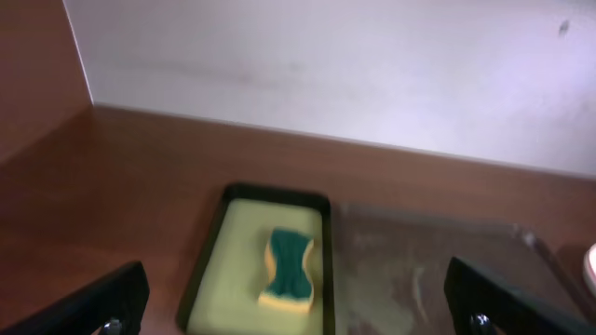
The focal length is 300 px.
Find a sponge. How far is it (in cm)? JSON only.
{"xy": [286, 294], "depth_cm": 39.6}
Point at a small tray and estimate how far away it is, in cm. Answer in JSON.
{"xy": [220, 310], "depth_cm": 39.3}
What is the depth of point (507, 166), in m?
0.806
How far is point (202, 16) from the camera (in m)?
0.641
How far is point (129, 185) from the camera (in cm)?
55.9
